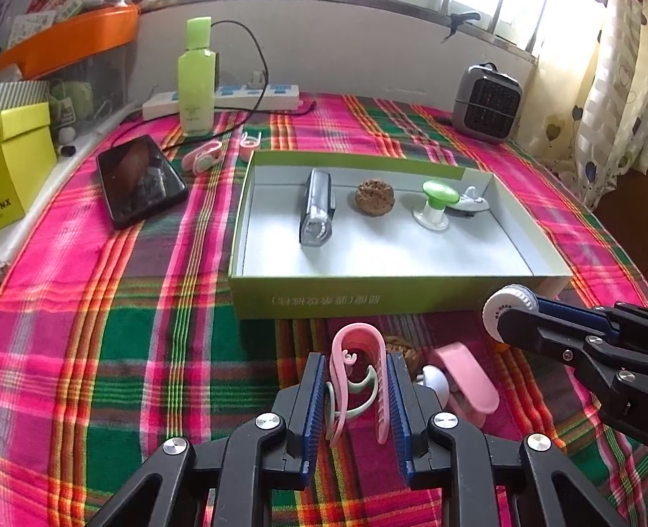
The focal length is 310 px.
### I want to know how far the plaid tablecloth at 103,343 is from the camera.
1: 14.9 centimeters
2: 24.8 centimeters
1

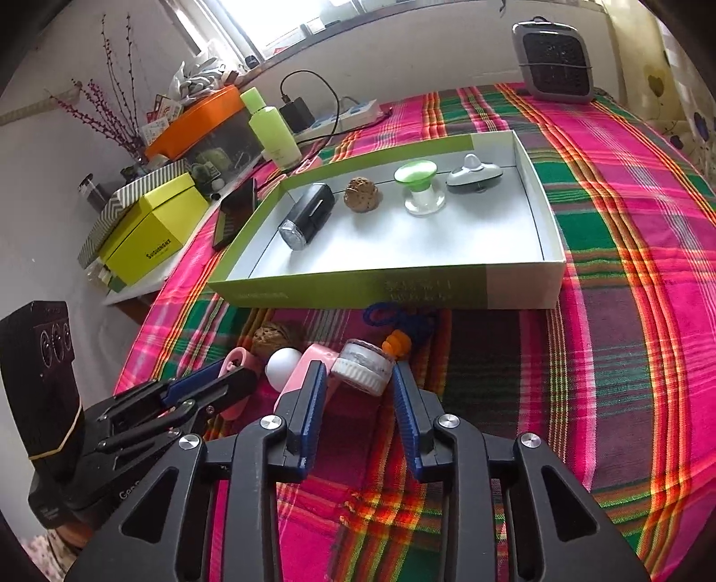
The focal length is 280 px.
### I want to know how far the grey gadget at 475,173 is from the camera.
1: 16.9 centimeters
2: 35.6 centimeters
3: 8.0 centimeters
1

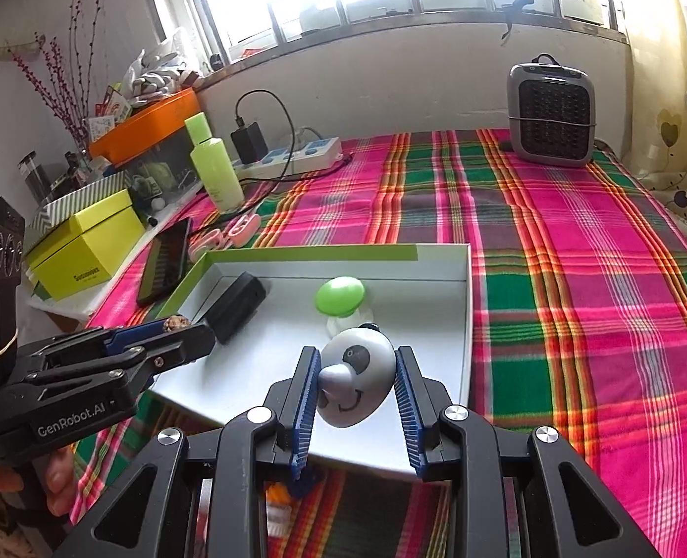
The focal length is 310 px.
### I want to know how far pixel 530,60 is from the camera.
1: 55.1 centimeters
2: 37.1 centimeters
2

